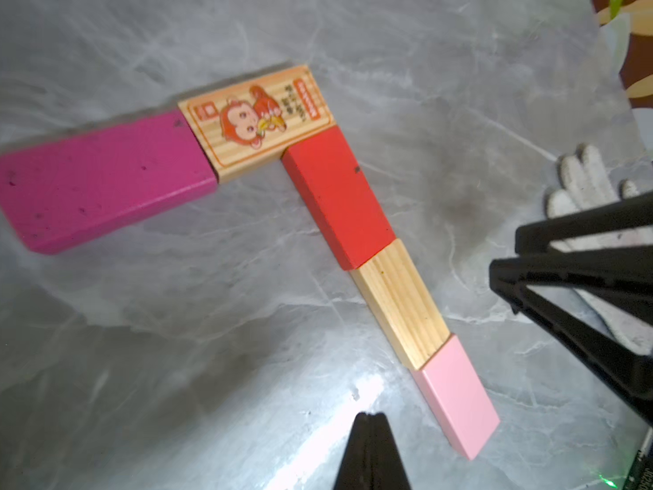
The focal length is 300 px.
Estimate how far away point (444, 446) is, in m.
0.176
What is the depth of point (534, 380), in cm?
21.6
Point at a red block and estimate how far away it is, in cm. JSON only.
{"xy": [336, 198], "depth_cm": 14.2}
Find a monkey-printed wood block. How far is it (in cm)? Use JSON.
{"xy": [258, 120], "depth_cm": 12.9}
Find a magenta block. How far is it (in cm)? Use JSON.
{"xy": [96, 180], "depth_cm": 10.2}
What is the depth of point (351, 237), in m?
0.144
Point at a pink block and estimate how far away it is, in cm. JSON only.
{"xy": [455, 395], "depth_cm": 16.4}
